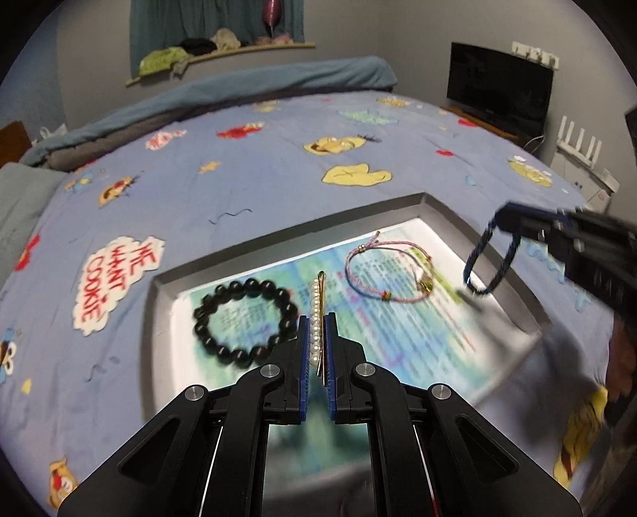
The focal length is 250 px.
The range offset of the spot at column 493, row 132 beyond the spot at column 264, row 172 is 55.2 centimeters.
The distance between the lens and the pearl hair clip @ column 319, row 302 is 13.3 centimeters.
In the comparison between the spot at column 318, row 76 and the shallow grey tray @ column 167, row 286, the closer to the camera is the shallow grey tray @ column 167, row 286.
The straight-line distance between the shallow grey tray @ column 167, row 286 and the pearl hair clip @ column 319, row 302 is 15.5 centimeters.
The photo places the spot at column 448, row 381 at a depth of 14.4 centimeters.
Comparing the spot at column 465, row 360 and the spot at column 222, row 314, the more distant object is the spot at column 222, row 314.
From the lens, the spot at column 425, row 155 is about 39.6 centimeters away.
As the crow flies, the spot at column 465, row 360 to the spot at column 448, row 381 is 2.3 centimeters.
